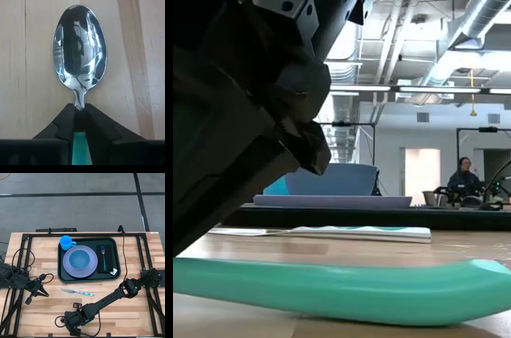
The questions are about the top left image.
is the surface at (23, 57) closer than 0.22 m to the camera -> yep
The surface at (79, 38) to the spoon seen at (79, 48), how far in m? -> 0.006 m
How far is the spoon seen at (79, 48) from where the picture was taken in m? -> 0.089 m
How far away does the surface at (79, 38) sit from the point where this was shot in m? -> 0.090 m
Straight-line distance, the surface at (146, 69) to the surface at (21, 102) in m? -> 0.087 m
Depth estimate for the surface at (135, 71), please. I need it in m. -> 0.100 m
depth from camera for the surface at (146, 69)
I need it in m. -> 0.100 m
